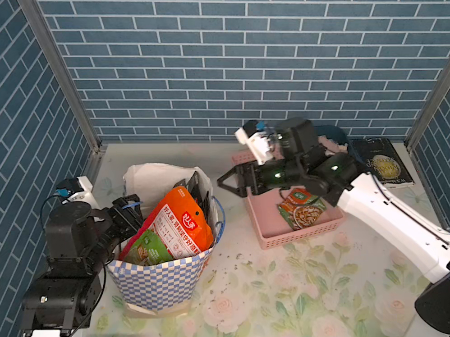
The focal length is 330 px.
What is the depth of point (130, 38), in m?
0.959
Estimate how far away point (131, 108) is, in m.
1.157
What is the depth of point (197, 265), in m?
0.675
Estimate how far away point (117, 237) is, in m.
0.579
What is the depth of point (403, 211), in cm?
49.6
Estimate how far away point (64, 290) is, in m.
0.447
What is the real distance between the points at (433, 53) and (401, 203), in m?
0.721
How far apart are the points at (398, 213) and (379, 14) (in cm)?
66.4
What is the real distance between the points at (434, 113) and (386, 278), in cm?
60.6
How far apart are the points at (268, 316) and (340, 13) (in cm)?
82.8
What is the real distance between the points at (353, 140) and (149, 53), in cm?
76.8
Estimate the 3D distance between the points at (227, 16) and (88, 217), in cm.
68.2
